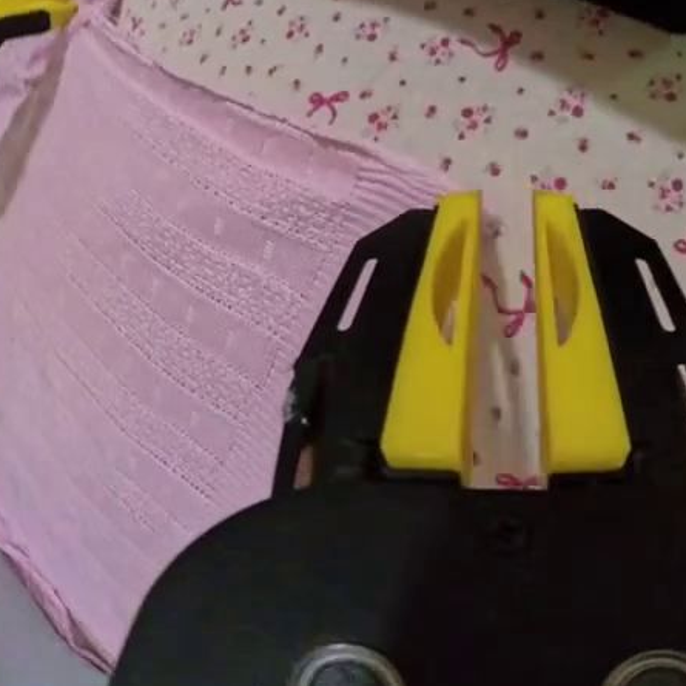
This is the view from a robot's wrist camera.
The surface at 642,188 is at a depth of 15 cm.
The surface at 361,116 has a depth from the camera of 21 cm.
From the lens, the surface at 600,159 is about 16 cm away.
Straight-line distance, the surface at 548,0 to the surface at 642,188: 12 cm.
For the surface at 564,478 versus the surface at 188,437, the deeper object is the surface at 188,437.
The camera sees the surface at 548,0 at a depth of 16 cm.
